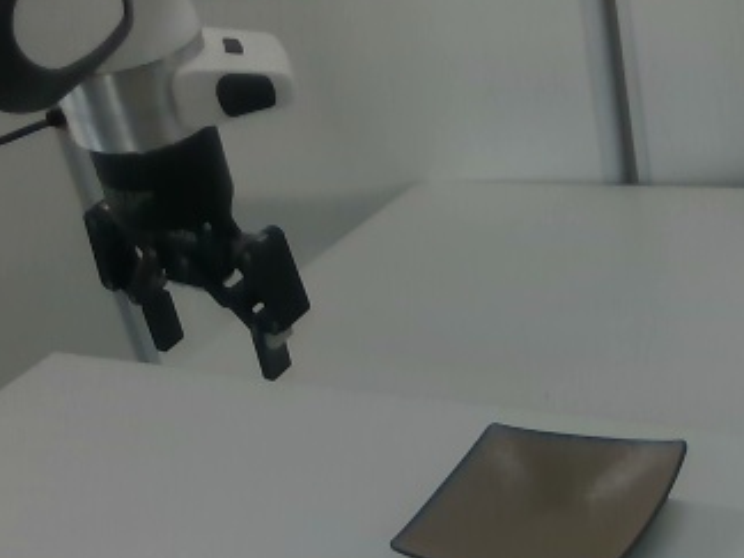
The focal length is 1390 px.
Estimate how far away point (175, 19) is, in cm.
75.8
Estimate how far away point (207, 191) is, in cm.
81.8
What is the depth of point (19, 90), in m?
0.675
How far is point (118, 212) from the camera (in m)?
0.821
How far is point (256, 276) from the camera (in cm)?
83.2
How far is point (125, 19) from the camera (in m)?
0.710
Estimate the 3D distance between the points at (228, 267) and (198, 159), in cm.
7.7
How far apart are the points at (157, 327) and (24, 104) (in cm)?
25.3
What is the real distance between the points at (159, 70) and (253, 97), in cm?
5.6
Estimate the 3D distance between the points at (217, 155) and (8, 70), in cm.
17.0
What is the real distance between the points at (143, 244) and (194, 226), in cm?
6.4
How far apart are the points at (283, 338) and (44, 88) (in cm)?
23.9
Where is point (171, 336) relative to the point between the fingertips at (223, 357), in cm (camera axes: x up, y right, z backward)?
1.5, -3.9, -1.5
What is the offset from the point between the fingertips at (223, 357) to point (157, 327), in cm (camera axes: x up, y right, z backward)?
2.0, -4.5, -0.2
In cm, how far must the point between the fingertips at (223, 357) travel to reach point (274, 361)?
5.4
